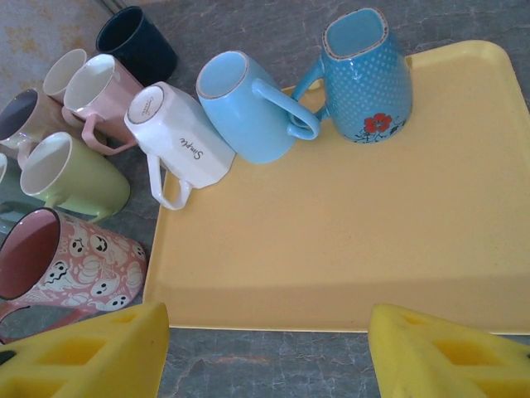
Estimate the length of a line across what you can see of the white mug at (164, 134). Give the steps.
Real size: about 12.2 cm
Opposite edges: (135, 95), (203, 187)
Size in pixels = sqrt((203 - 135)^2 + (187 - 95)^2) = 114 px
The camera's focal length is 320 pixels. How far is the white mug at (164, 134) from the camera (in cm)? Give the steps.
Distance from the camera = focal length * real size / size in pixels = 320 * 12.2 / 114 = 34.2 cm
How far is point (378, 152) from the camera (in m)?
0.321
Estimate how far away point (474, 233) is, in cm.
25.9
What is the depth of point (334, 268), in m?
0.293
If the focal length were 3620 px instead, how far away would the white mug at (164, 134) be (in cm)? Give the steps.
Distance from the camera = focal length * real size / size in pixels = 3620 * 12.2 / 114 = 387.4 cm
